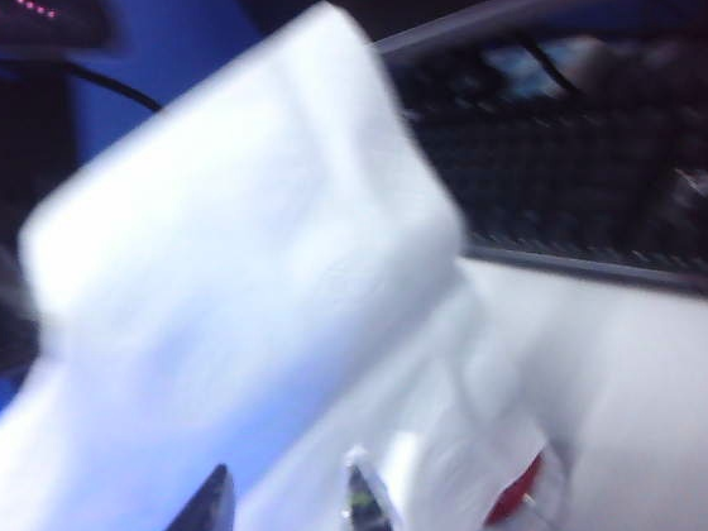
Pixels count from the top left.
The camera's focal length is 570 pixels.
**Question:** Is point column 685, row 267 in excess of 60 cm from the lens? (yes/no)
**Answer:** No.

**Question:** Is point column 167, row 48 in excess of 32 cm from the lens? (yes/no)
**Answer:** Yes.

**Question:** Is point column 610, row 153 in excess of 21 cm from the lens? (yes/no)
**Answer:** Yes.

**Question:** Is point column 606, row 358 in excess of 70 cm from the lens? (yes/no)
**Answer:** No.

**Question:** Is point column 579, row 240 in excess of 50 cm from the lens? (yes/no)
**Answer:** No.

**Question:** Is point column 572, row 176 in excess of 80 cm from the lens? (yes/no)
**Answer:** No.

